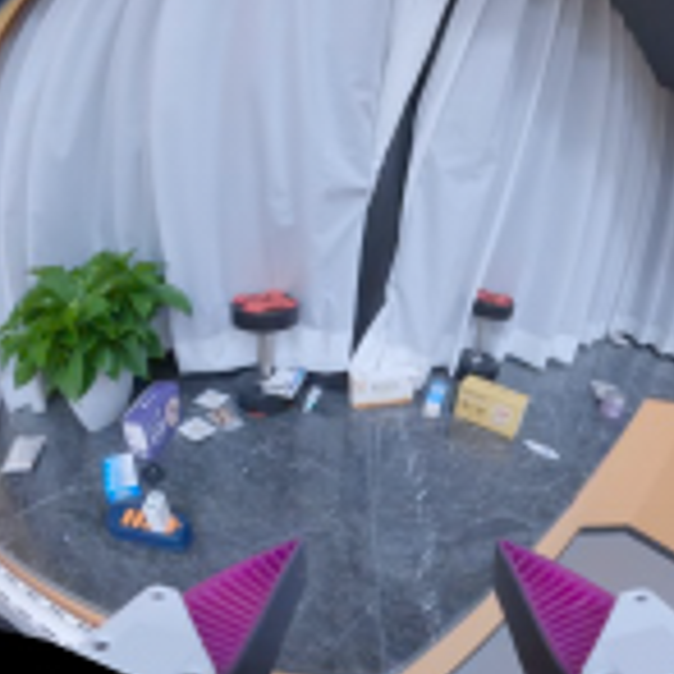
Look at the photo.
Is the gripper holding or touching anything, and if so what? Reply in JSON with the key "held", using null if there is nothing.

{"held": null}

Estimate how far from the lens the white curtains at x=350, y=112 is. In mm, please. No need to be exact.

738

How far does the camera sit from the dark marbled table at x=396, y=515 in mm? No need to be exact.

682

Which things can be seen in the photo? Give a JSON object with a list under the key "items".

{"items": ["potted plant", "white curtains", "two black stands with red tops", "purple box", "yellow box", "white tissue box", "blue and white packet", "dark blue tray with orange and white items", "dark marbled surface", "gripper fingers with magenta pads"]}

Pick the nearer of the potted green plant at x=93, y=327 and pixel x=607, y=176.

potted green plant at x=93, y=327

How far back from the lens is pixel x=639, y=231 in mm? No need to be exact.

1560

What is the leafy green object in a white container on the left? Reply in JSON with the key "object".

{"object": "potted plant"}

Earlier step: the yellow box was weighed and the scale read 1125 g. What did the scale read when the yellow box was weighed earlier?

The scale read 1125 g.

